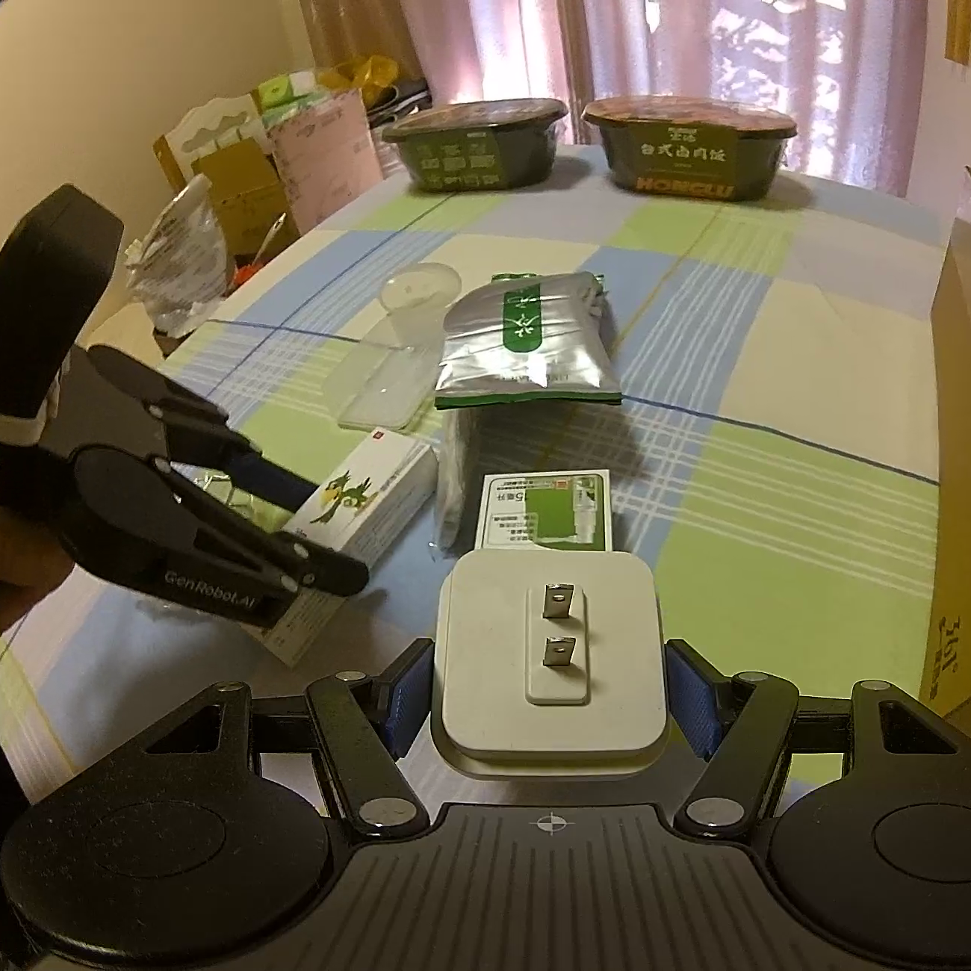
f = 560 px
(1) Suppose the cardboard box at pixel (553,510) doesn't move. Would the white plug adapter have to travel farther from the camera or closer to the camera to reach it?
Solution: farther
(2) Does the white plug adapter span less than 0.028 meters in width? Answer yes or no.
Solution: no
